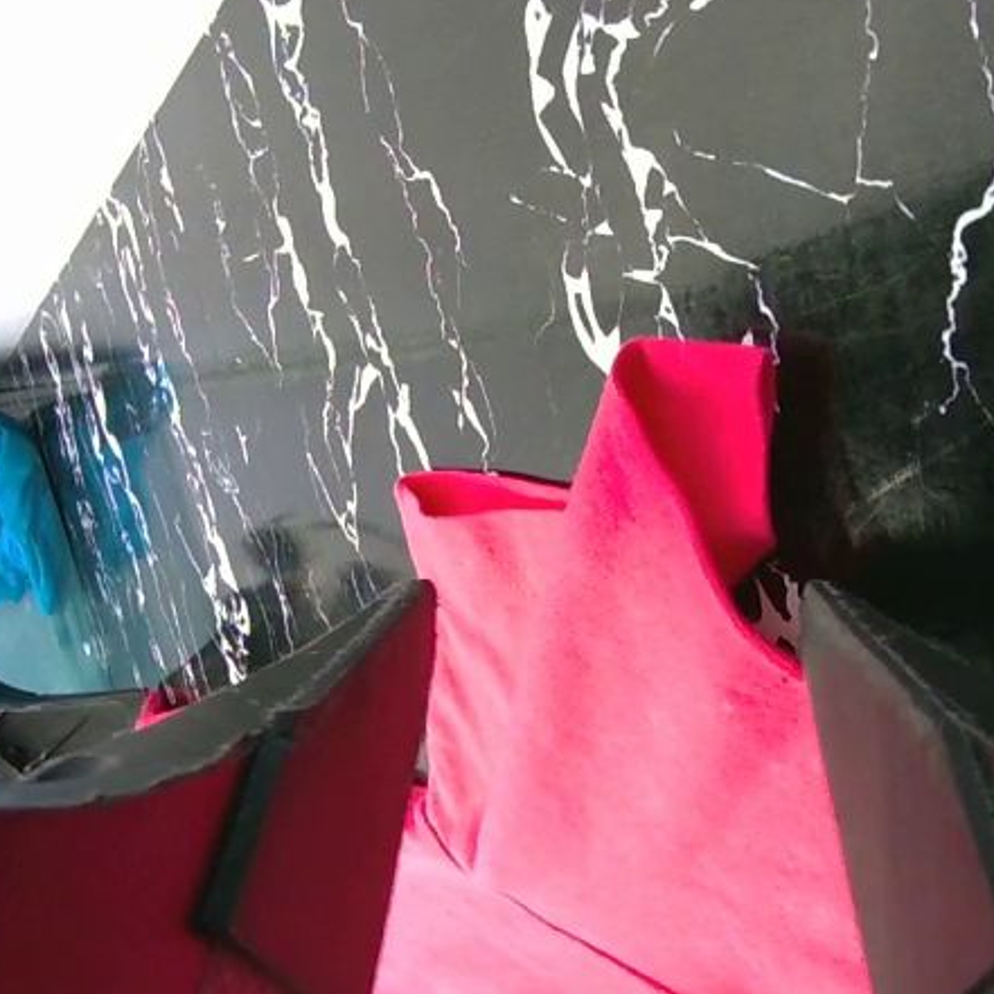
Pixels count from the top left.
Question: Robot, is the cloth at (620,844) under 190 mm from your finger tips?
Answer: yes

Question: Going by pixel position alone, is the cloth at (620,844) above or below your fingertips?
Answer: below

